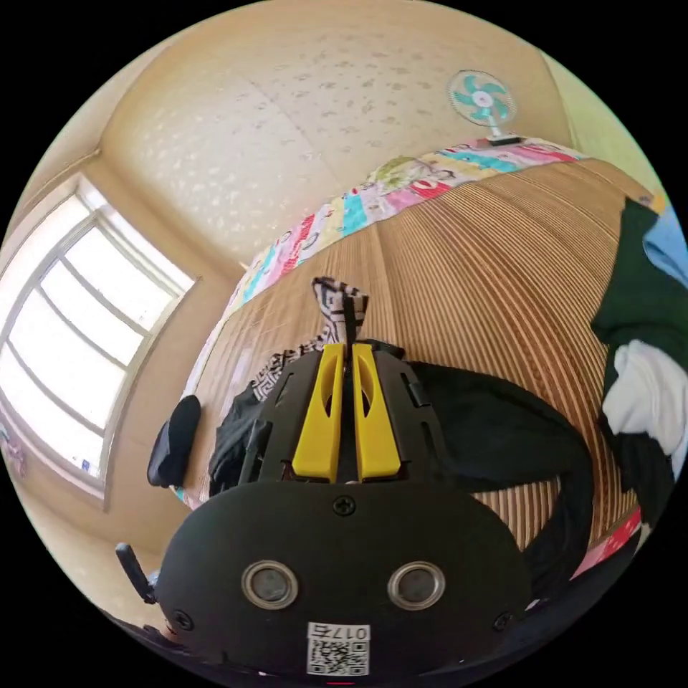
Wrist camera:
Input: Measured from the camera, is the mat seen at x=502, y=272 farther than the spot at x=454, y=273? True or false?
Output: false
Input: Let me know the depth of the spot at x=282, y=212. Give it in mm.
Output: Along the camera's viewing axis, the spot at x=282, y=212 is 1227 mm out.
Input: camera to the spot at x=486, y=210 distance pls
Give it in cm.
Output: The spot at x=486, y=210 is at a depth of 34.3 cm.
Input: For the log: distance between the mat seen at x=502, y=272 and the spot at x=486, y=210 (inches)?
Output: The 3D distance between the mat seen at x=502, y=272 and the spot at x=486, y=210 comes to 9.9 in.
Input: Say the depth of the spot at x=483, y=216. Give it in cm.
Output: From the viewpoint of this photo, the spot at x=483, y=216 is 34.0 cm away.
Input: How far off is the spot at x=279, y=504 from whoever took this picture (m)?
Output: From the lens, the spot at x=279, y=504 is about 0.043 m away.
